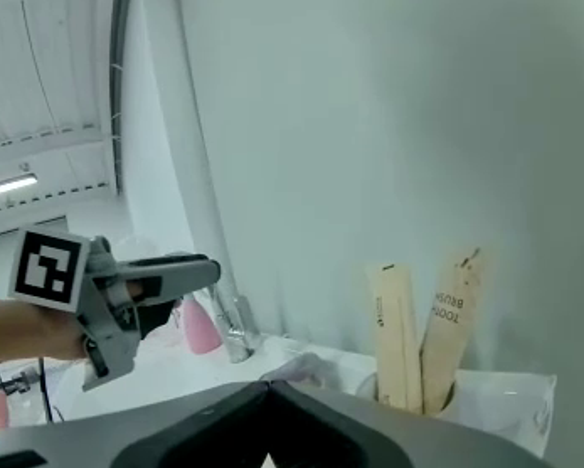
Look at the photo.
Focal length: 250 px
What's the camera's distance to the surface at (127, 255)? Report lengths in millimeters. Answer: 1606
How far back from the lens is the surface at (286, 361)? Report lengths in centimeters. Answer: 43.7
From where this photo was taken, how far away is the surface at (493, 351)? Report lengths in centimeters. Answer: 29.6
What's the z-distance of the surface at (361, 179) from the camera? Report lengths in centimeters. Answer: 44.4
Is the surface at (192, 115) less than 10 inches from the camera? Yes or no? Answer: No.
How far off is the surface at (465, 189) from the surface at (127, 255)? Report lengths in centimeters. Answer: 192.8
